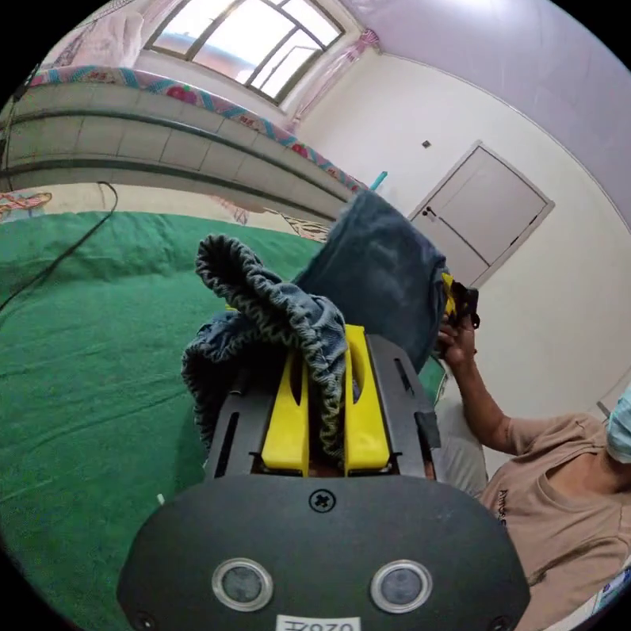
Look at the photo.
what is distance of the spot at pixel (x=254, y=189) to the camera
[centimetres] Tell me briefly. In camera coordinates, the spot at pixel (x=254, y=189) has a depth of 127 centimetres.
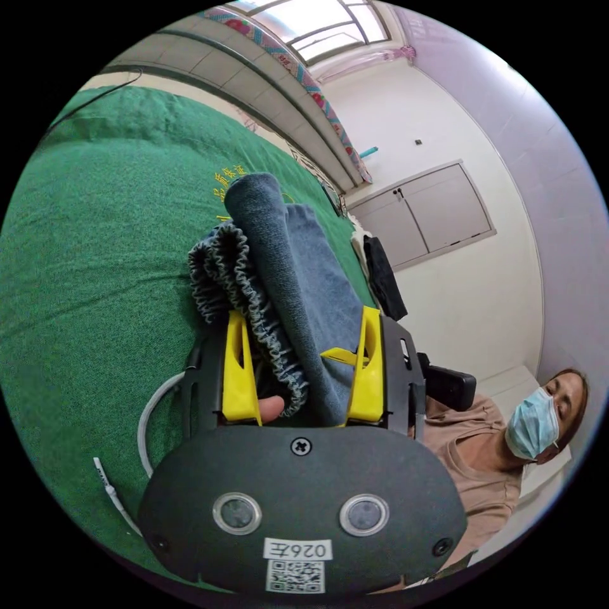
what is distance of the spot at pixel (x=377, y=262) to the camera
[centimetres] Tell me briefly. In camera coordinates, the spot at pixel (x=377, y=262) has a depth of 84 centimetres.
